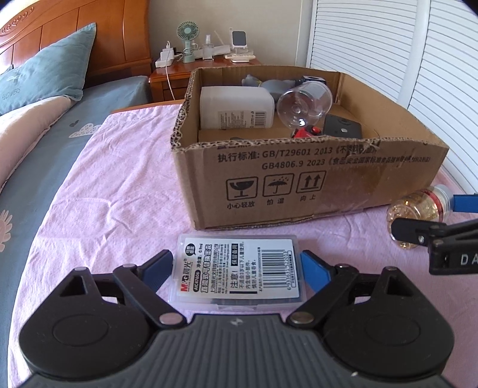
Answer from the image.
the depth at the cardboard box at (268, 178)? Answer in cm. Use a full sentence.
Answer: From the lens, the cardboard box at (268, 178) is about 14.0 cm away.
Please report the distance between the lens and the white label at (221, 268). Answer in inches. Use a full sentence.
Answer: Relative to the camera, the white label at (221, 268) sits at a depth of 5.4 in.
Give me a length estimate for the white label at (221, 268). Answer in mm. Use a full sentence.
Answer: In the real world, the longest dimension of the white label at (221, 268) is about 79 mm.
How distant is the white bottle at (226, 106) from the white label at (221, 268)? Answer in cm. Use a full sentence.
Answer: The straight-line distance between the white label at (221, 268) and the white bottle at (226, 106) is 17.3 cm.
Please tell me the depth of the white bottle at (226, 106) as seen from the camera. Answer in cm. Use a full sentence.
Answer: The camera is separated from the white bottle at (226, 106) by 23.0 cm.
